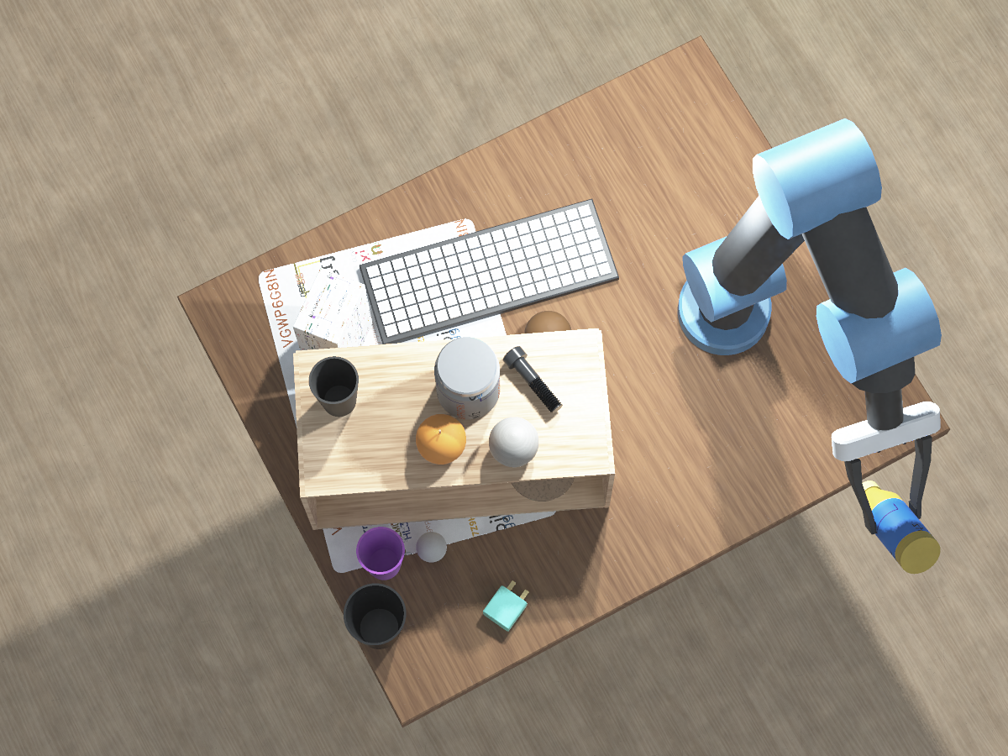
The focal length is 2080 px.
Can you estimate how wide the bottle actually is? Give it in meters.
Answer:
0.05 m
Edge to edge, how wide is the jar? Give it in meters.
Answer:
0.08 m
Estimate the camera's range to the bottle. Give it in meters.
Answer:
2.55 m
